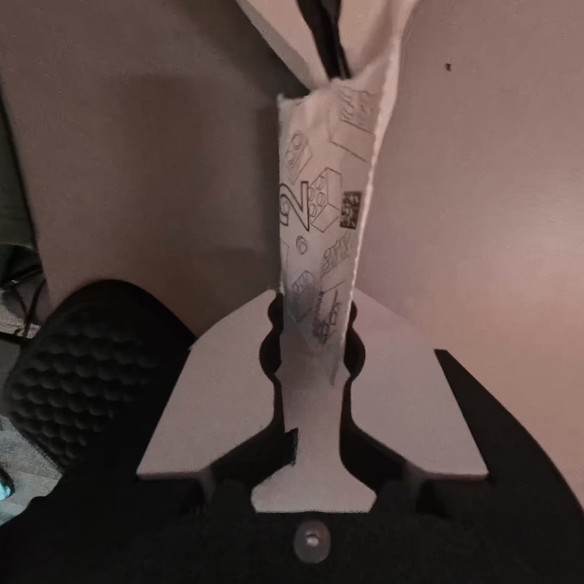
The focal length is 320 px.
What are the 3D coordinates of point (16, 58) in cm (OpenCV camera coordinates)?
(-14.1, -11.9, 18.5)

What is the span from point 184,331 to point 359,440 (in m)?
0.164

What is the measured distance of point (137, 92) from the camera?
175mm

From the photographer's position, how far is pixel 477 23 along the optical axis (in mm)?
133

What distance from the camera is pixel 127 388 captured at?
21.4cm

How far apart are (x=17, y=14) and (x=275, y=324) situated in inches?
8.14

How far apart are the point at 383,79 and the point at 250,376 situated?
0.271 ft

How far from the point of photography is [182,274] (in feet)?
0.659

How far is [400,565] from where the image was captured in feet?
0.141

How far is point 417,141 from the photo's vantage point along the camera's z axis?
0.150 m

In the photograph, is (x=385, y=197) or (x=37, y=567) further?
(x=385, y=197)

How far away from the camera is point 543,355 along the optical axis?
0.532 ft

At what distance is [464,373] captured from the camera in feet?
0.267

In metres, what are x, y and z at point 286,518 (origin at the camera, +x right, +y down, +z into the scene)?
(-0.001, 0.037, 0.050)

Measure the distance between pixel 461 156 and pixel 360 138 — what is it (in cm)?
8.5

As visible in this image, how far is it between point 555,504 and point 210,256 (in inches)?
7.05

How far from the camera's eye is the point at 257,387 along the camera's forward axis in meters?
0.081

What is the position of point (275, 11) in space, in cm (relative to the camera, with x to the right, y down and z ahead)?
(-0.4, -7.8, 9.7)

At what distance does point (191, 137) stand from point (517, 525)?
0.195m
